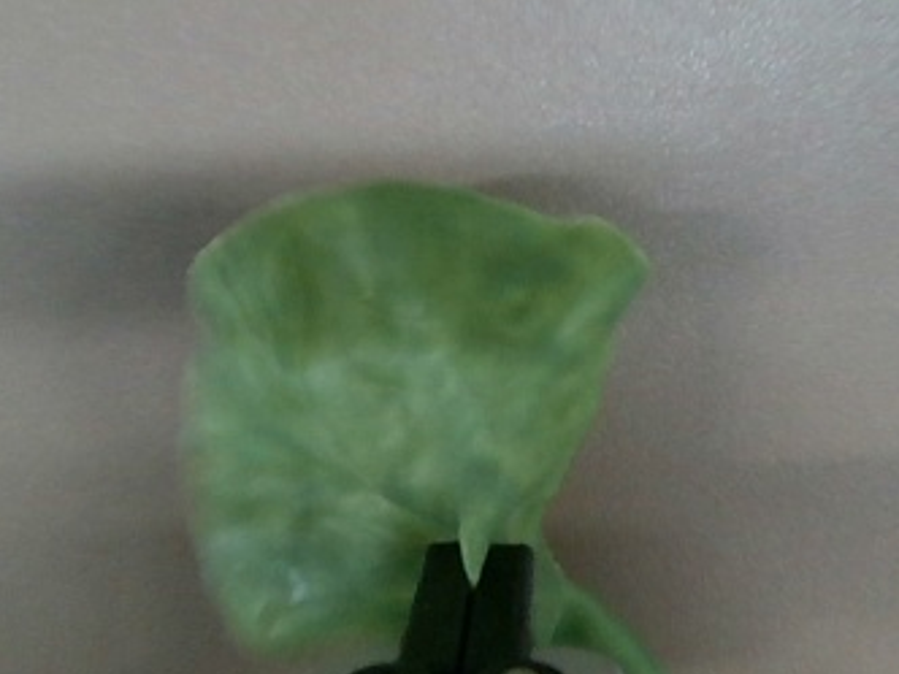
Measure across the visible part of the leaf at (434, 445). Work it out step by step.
Actual span: about 6.3 cm
Edge pixels: (186, 459), (583, 438)
Apparent span = sqrt((583 - 186)^2 + (459 - 438)^2) = 398 px
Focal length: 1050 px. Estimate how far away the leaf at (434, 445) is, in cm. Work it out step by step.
Depth = focal length * actual span / apparent span = 1050 * 6.3 / 398 = 16.6 cm
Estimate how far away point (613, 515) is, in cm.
18.6
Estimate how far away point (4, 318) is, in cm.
18.3
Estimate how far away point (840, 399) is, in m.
0.18
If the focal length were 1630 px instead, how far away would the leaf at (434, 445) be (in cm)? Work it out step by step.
Depth = focal length * actual span / apparent span = 1630 * 6.3 / 398 = 25.8 cm
